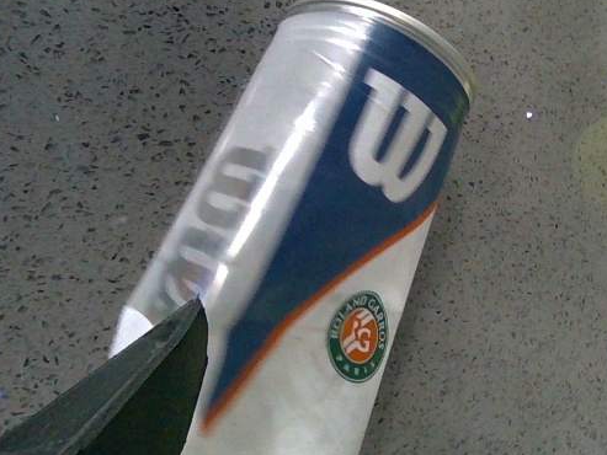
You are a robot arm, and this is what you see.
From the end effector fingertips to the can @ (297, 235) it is 4.5 cm.
